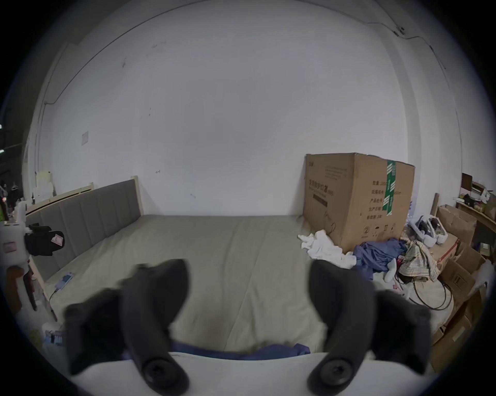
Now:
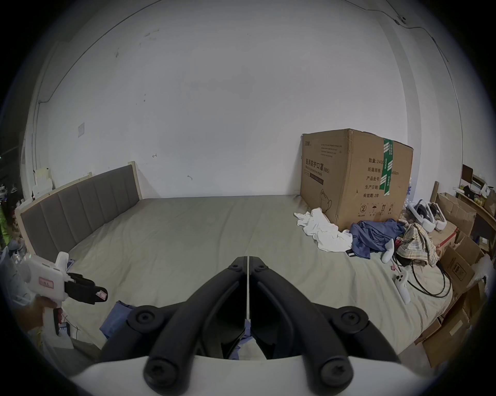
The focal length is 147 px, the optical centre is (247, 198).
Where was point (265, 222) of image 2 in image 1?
[269, 244]
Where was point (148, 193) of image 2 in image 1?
[150, 209]
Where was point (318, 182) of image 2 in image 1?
[322, 204]
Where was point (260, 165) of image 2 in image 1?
[263, 186]
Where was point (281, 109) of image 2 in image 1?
[285, 129]
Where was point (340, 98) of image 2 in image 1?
[343, 117]
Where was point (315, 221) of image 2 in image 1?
[319, 244]
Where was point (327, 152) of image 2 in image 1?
[331, 175]
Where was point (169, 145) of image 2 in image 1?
[172, 161]
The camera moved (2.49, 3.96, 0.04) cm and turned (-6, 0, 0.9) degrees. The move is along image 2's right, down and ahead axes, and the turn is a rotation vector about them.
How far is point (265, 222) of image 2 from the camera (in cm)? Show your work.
In image 1: (269, 244)
Lens distortion: small
Corrected for the turn = (269, 244) rotated by (6, 0, -0.9) degrees = (269, 227)
Shift in y = 227 − 222 = 5 px, too small to triangulate
Depth by eye ≈ 77.9 cm
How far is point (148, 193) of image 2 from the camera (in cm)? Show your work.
In image 1: (150, 209)
Lens distortion: too large to triangulate
Depth by eye ≈ 123.2 cm
